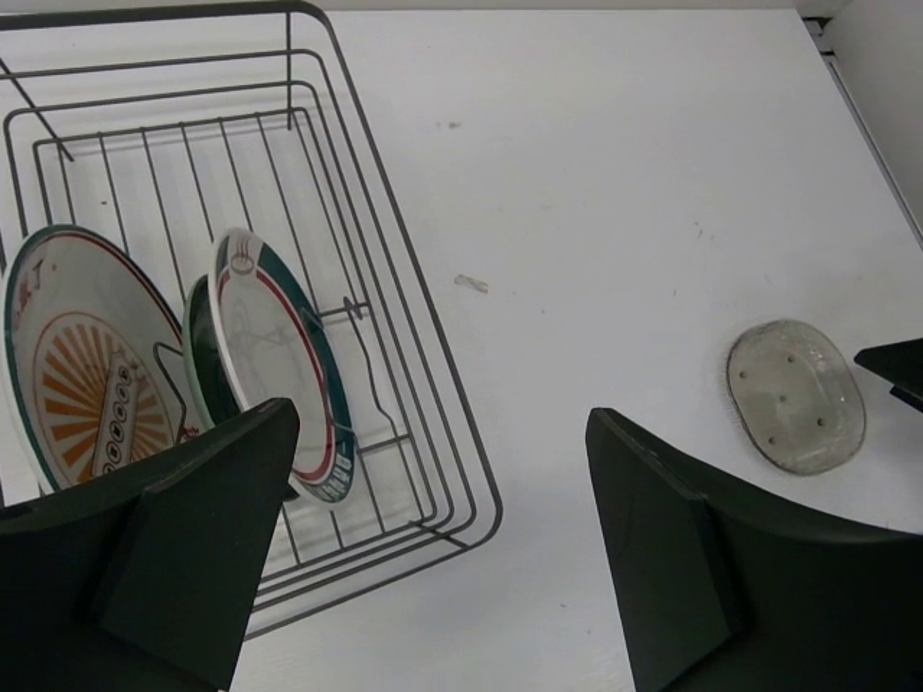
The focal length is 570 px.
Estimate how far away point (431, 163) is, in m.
0.527
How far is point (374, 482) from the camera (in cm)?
42.7
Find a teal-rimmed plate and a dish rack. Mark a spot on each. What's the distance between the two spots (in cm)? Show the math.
Teal-rimmed plate: pixel (274, 346), depth ≈ 35.8 cm
Dish rack: pixel (165, 129), depth ≈ 47.4 cm
Gap in the image plane ≈ 22.7 cm
Depth gap = 47.4 - 35.8 = 11.6 cm
Total distance = √(gap in the image plane² + depth gap²) = √(22.7² + 11.6²) = 25.5 cm
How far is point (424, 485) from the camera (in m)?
0.435
